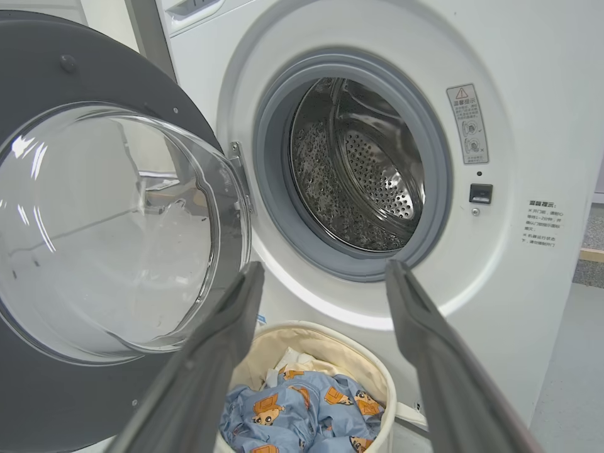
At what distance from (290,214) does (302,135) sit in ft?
0.505

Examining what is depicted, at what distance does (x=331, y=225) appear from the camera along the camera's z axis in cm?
61.9

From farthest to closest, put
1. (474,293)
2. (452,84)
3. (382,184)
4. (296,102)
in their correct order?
1. (382,184)
2. (296,102)
3. (474,293)
4. (452,84)

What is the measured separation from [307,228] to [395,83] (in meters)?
0.316

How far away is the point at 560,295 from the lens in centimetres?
30.2

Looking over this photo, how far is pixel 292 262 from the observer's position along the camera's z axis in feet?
1.989

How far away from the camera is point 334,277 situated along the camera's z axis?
0.553 meters

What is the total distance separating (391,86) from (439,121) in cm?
6.8

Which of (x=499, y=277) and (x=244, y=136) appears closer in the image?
(x=499, y=277)

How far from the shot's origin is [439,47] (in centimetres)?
29.9

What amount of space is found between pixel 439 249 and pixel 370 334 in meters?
0.204

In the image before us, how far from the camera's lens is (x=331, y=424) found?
0.448m

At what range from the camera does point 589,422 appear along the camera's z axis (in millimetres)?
509

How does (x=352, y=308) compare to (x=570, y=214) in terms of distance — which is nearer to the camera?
(x=570, y=214)

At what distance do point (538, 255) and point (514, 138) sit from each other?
0.125 meters

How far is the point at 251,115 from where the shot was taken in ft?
1.694

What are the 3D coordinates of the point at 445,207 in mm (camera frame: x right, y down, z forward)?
(172, -23, 362)

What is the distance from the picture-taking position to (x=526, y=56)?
0.248 metres

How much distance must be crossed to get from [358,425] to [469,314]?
8.91 inches

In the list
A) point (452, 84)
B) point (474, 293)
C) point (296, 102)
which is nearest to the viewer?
point (452, 84)

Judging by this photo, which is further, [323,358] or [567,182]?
[323,358]

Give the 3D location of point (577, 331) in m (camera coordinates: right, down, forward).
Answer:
(0.671, 0.258, 0.691)

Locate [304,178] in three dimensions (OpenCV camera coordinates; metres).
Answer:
(0.006, -0.097, 0.630)
